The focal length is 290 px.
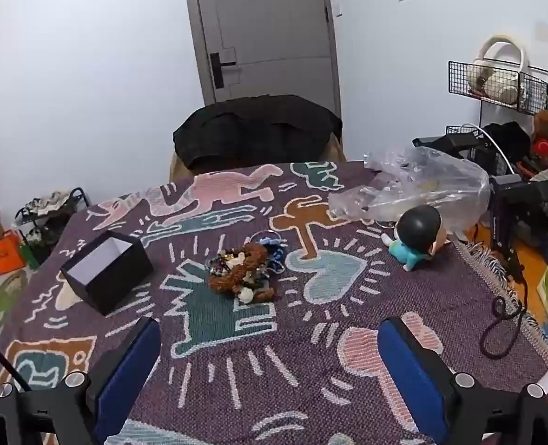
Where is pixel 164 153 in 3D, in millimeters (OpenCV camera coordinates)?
(-724, -472, 1778)

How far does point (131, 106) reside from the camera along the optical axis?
157.4cm

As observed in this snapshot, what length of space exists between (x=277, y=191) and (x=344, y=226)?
0.191 meters

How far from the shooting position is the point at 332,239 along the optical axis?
437 mm

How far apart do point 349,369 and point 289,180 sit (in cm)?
44.4

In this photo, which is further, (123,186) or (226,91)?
(123,186)

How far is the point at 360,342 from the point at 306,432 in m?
0.110

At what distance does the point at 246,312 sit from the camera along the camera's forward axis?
332mm

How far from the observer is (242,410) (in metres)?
0.223

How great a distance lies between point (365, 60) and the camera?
1.295 m

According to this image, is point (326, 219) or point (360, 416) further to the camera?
point (326, 219)

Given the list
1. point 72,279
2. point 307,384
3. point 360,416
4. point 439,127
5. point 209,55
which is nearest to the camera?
point 360,416

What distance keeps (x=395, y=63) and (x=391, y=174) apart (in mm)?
911

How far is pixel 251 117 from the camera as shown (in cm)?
81.1

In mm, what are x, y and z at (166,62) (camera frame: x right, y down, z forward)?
(-653, -1003, 1486)

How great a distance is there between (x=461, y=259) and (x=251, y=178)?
1.488 ft

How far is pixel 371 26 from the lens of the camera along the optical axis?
112.1cm

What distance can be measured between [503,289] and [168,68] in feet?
6.147

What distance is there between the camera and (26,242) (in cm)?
161.4

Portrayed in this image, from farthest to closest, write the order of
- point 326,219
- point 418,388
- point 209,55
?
1. point 209,55
2. point 326,219
3. point 418,388

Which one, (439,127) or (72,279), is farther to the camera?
(439,127)

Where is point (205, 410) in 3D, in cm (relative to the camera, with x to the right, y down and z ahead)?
(-6.5, 17.8, 22.4)

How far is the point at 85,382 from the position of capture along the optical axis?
61 mm
